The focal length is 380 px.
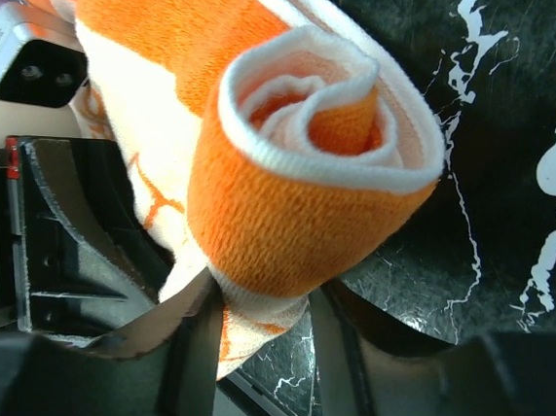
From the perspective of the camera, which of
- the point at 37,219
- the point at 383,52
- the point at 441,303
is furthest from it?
the point at 37,219

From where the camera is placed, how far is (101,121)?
216 mm

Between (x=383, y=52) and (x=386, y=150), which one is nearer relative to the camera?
(x=386, y=150)

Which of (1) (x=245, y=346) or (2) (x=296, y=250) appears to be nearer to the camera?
(2) (x=296, y=250)

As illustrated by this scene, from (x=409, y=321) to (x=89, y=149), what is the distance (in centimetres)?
18.0

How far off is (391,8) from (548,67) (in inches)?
1.81

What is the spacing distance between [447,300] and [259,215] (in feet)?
0.27

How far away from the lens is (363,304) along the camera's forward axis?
0.10m

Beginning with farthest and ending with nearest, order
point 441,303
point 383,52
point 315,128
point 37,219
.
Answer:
point 37,219, point 441,303, point 383,52, point 315,128

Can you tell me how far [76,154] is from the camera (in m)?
0.20

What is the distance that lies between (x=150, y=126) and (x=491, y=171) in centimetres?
13.4

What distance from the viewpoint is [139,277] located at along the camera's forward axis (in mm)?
183

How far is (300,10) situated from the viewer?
0.12 meters

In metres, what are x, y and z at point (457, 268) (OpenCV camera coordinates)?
(0.059, 0.020, 0.126)

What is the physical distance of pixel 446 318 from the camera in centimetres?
13.4

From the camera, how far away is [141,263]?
0.629 ft

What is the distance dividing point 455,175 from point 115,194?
16.4 cm

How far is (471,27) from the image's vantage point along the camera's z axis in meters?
0.10

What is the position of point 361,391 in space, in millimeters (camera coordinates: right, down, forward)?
(15, 33, 68)

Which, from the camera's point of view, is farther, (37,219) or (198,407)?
(37,219)

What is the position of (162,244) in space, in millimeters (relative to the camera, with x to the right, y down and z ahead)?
(-61, 19, 199)

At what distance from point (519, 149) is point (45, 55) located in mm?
192

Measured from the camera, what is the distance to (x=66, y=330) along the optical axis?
187 mm
